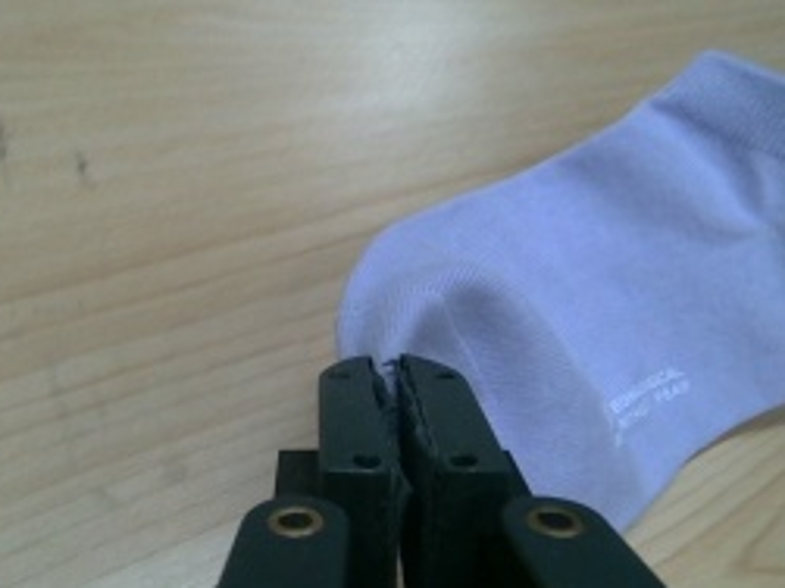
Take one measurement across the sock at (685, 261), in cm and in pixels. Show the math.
Actual span: about 8.5 cm
Edge pixels: (601, 135), (778, 400)
Apparent span = sqrt((778 - 601)^2 + (400 - 135)^2) = 319 px
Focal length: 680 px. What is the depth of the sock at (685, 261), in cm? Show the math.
Distance = focal length * actual span / apparent span = 680 * 8.5 / 319 = 18.1 cm
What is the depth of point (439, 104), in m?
0.231
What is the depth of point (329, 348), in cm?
17.6
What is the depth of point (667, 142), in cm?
17.5
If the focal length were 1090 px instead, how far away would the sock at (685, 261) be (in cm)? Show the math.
Distance = focal length * actual span / apparent span = 1090 * 8.5 / 319 = 29.0 cm
